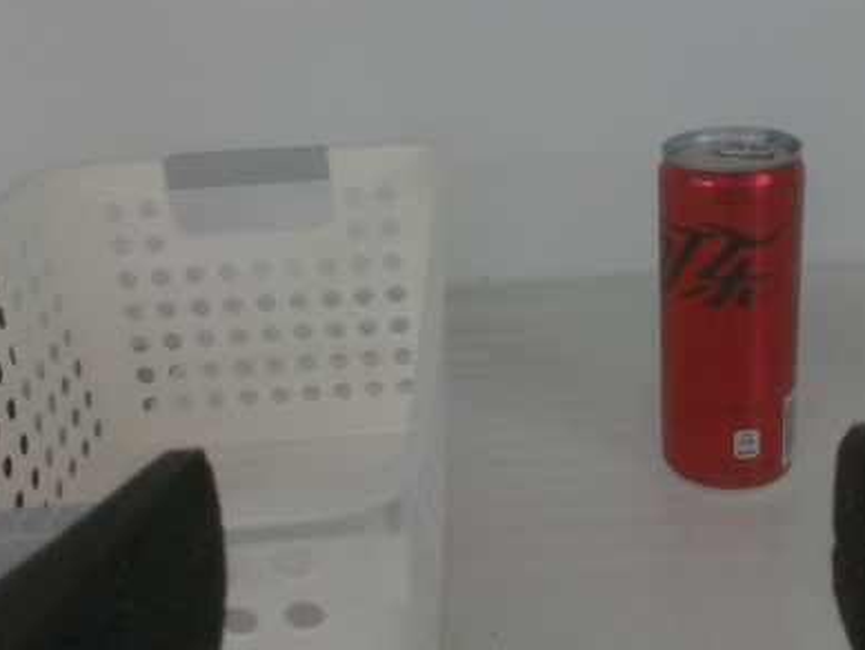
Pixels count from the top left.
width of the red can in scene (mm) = 55
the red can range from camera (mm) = 390
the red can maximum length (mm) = 153
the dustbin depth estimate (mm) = 466
